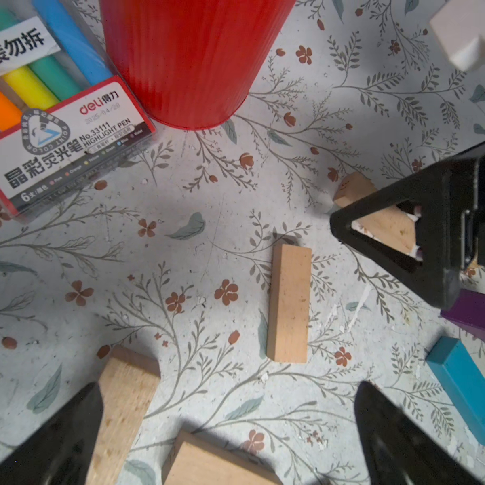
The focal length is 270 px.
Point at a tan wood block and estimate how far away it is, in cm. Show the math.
Pixel: (290, 266)
Opposite edges: (269, 302), (309, 304)
Span in the image = √((309 - 269)² + (304 - 302)²) = 40 px
Physical span ≈ 2.8 cm
Distance from the camera = focal length · physical span / span in the image = 270 · 2.8 / 40 = 18.9 cm
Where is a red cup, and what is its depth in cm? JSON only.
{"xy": [185, 49], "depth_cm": 13.0}
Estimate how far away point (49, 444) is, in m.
0.068
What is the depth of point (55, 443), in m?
0.070
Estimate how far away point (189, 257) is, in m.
0.187
